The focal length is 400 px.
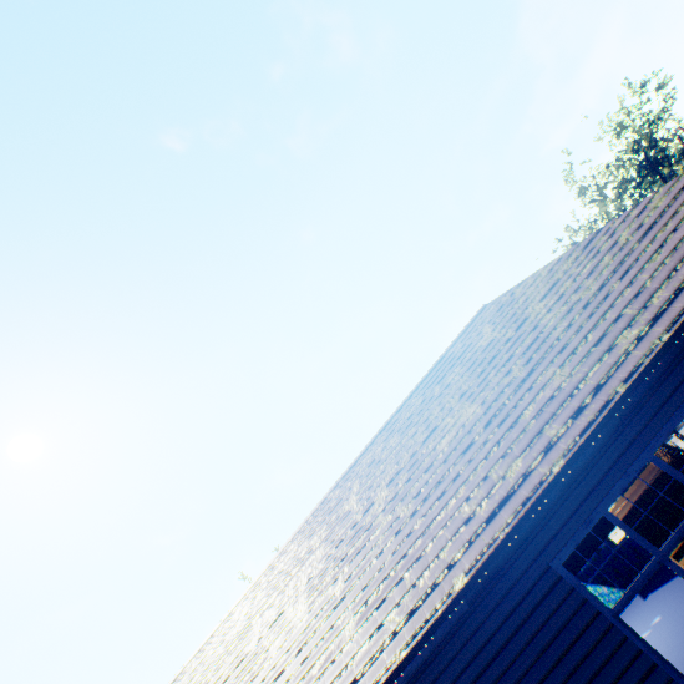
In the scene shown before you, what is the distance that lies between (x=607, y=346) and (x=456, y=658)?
193 inches

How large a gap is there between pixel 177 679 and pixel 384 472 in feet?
30.2

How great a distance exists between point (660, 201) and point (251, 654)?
507 inches

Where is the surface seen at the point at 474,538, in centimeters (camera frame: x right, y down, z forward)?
(190, 282, 555)

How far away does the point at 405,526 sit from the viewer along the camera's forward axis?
7.26m

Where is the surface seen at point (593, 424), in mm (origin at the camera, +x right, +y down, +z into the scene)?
(3376, 1105, 5126)

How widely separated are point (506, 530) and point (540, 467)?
0.98 metres

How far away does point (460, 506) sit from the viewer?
6314mm

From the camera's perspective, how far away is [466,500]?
20.6 feet

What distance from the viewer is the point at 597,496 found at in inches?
198

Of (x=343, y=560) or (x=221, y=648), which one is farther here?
(x=221, y=648)

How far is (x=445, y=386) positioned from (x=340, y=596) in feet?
17.2

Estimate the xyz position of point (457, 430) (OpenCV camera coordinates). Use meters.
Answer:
(2.41, 1.83, 8.06)

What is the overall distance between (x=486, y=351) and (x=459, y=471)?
3.53m

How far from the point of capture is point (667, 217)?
696cm

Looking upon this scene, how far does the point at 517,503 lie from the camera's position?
209 inches

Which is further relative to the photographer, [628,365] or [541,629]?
[628,365]

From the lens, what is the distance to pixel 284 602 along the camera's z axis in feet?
30.8

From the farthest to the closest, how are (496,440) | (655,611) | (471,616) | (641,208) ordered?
1. (655,611)
2. (641,208)
3. (496,440)
4. (471,616)

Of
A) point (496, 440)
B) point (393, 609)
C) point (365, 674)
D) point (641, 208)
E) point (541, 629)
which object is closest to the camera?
point (541, 629)

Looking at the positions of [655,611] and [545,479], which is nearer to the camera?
[545,479]

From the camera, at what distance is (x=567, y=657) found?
15.2ft

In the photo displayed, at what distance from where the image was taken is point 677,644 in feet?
25.0
